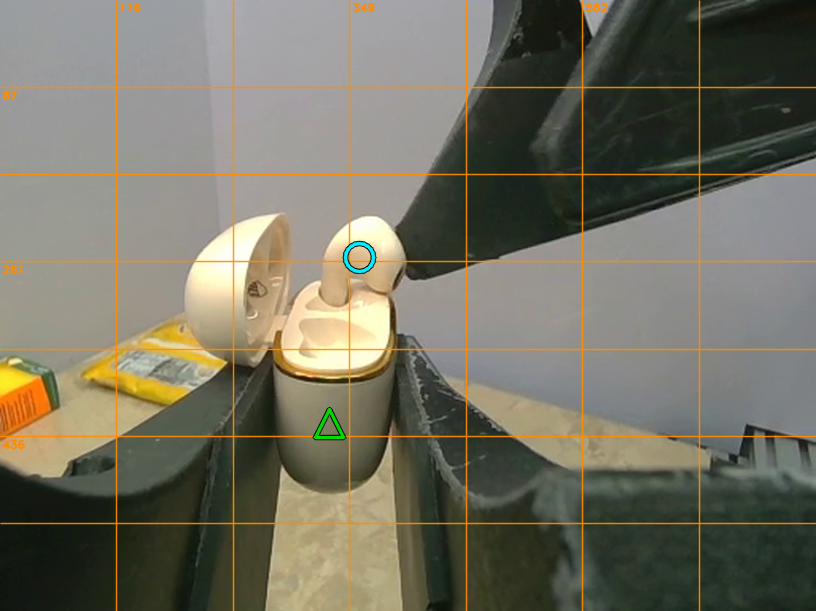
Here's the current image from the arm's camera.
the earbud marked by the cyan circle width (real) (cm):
1.9
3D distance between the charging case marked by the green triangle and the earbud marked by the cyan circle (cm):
4.0
